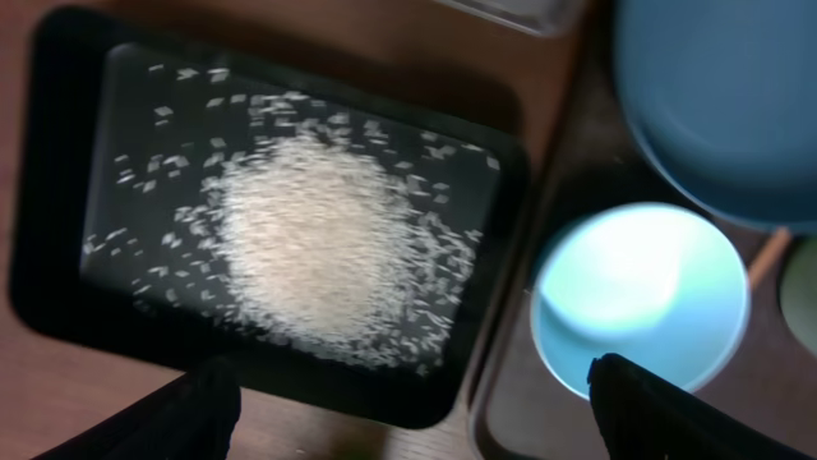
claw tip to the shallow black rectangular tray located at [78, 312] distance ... 27.5 cm
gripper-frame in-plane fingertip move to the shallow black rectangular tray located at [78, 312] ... left: 21.6 cm, down: 9.2 cm
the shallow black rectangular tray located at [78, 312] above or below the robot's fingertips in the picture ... above
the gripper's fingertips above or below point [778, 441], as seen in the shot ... above
